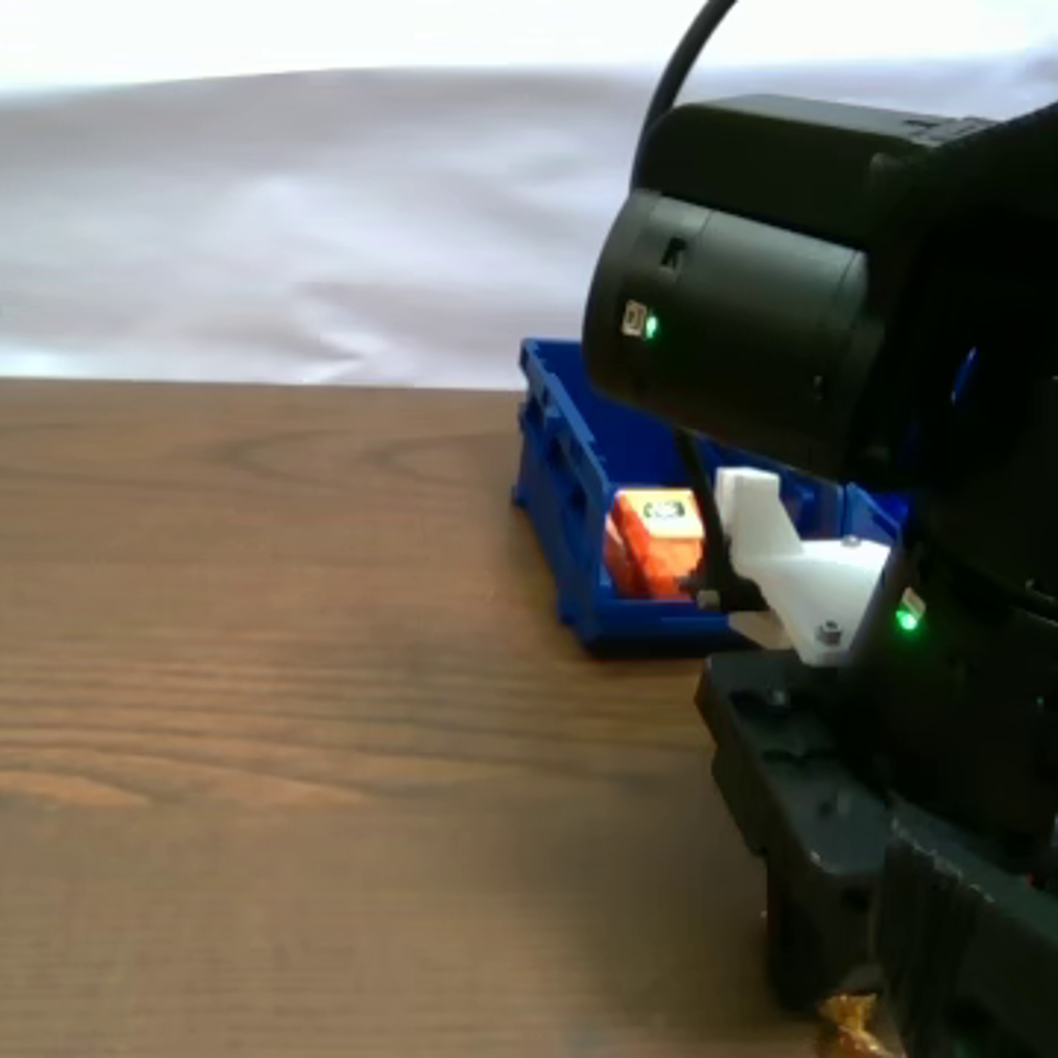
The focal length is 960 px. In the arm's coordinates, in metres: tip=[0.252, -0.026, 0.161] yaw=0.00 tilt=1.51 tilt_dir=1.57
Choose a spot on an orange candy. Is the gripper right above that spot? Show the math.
Orange candy: pixel (656, 542)
Going straight down, the gripper lands: below the image
Offset right in the image: about 0.099 m
Offset up in the image: about 0.279 m
Image right, in the arm's axes = (cos(yaw), sin(yaw)) = (cos(0.00), sin(0.00)) = (1.000, 0.000)
Image up, in the arm's axes = (-sin(yaw), cos(yaw)) = (0.000, 1.000)
Move = offset right * image right + offset up * image up = 0.099 * (1.000, 0.000) + 0.279 * (0.000, 1.000) = (0.099, 0.279) m
Target = tip + move = (0.252, -0.026) + (0.099, 0.279) = (0.351, 0.253) m
Length of the move = sqrt(0.099^2 + 0.279^2) = 0.296 m
Lined up (within 0.02 m)? 0.296 >= 0.02, so no
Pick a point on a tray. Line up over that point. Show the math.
Tray: pixel (568, 506)
Going straight down, the gripper lands: below the image
Offset right in the image: about 0.063 m
Offset up in the image: about 0.296 m
Image right, in the arm's axes = (cos(yaw), sin(yaw)) = (cos(0.00), sin(0.00)) = (1.000, 0.000)
Image up, in the arm's axes = (-sin(yaw), cos(yaw)) = (0.000, 1.000)
Move = offset right * image right + offset up * image up = 0.063 * (1.000, 0.000) + 0.296 * (0.000, 1.000) = (0.063, 0.296) m
Target = tip + move = (0.252, -0.026) + (0.063, 0.296) = (0.315, 0.270) m
Length of the move = sqrt(0.063^2 + 0.296^2) = 0.303 m
Lined up already (within 0.02 m)? 0.303 >= 0.02, so no
